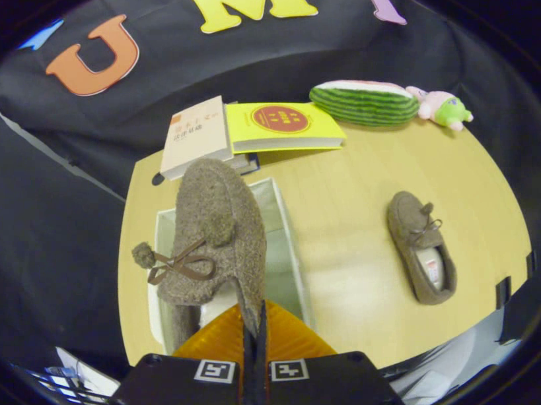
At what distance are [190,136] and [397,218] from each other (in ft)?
1.613

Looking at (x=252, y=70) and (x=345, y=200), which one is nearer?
(x=345, y=200)

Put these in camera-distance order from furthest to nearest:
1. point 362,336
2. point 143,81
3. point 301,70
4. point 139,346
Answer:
point 301,70, point 143,81, point 139,346, point 362,336

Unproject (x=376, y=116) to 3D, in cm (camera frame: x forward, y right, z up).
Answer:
(47.1, 27.4, 26.0)

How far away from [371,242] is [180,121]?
590mm

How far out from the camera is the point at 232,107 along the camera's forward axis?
51.2 cm

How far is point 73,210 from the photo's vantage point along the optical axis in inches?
23.48

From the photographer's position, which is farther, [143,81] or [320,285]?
[143,81]

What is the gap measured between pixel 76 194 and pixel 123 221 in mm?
344

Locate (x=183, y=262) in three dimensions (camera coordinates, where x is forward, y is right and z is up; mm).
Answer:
(135, -60, -47)

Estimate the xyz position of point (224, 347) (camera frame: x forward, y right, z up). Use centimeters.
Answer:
(7.8, -2.0, -7.8)

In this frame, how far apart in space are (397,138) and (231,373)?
656 millimetres

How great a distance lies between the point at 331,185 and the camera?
1.545 ft

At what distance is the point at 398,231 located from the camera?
341 millimetres

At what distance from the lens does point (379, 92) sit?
1.368ft

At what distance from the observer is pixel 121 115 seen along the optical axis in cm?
56.2

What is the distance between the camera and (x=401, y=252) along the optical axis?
35.3 cm

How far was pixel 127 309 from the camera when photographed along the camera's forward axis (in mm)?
420

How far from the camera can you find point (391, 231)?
0.382 m

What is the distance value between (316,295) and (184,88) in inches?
29.10

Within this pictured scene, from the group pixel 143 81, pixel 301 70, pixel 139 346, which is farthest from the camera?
pixel 301 70

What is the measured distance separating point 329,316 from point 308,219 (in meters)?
0.221
